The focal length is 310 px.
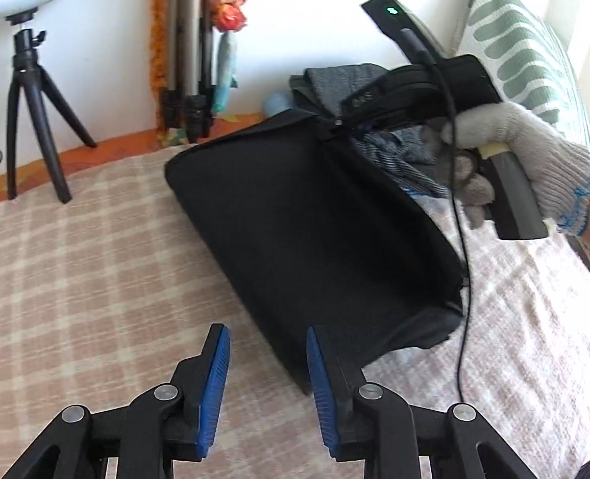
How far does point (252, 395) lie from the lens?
186 mm

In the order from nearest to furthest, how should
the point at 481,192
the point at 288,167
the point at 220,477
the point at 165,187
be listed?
the point at 220,477, the point at 481,192, the point at 288,167, the point at 165,187

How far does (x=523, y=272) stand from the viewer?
0.320m

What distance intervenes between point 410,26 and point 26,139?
473 mm

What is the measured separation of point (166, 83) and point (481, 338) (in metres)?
0.457

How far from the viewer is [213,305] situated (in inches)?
8.93

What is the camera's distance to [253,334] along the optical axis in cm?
21.8

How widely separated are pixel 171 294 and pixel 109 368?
0.248ft

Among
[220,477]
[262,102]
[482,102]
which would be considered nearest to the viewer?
[220,477]

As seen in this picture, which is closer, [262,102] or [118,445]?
[118,445]

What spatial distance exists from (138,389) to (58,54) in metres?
0.391

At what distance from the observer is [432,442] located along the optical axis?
62 mm

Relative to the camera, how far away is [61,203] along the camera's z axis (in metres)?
0.272

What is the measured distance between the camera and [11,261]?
8.24 inches

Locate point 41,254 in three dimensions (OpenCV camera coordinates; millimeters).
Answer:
(-236, 11, 223)

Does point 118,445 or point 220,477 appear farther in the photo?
point 220,477

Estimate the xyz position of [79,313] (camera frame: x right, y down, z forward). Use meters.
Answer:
(-0.165, 0.056, 0.196)

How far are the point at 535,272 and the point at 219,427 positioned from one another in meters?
0.406

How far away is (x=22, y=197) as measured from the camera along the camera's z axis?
26.6cm

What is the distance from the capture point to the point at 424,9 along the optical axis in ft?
1.503

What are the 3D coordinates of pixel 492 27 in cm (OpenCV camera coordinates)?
(40.5, -42.5, 42.8)

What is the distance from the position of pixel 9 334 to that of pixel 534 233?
1.327ft

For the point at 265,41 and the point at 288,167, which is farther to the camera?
the point at 265,41
